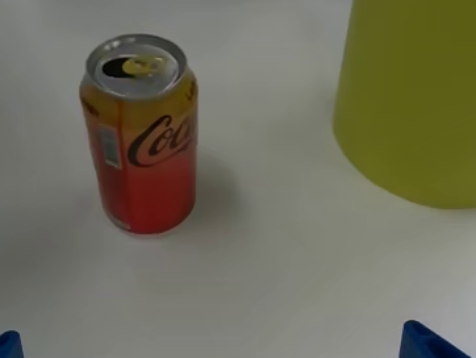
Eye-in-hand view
how long the can in real life
Measure in inches. Just the number.

5.0

Q: distance between the can near x=141, y=136 and the green bin near x=452, y=16? Measure in inches. Just the number.

7.0

For my lab report, what is the width of the can? Measure in inches. Just the number.

2.4

Tell me how far into the scene the can sits, measured from the camera. Measure in inches. Just the number.

10.9

